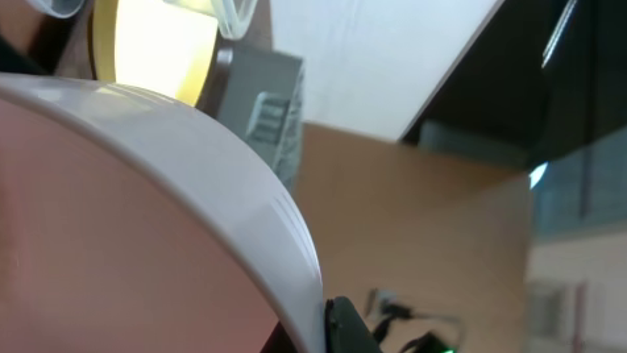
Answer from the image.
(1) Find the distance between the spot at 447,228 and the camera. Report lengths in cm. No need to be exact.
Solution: around 118 cm
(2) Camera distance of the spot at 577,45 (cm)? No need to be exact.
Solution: around 215 cm
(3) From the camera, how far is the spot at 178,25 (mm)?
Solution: around 364 mm
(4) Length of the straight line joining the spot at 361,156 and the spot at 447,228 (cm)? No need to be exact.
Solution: around 31 cm
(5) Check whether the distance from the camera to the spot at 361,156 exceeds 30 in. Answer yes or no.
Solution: yes
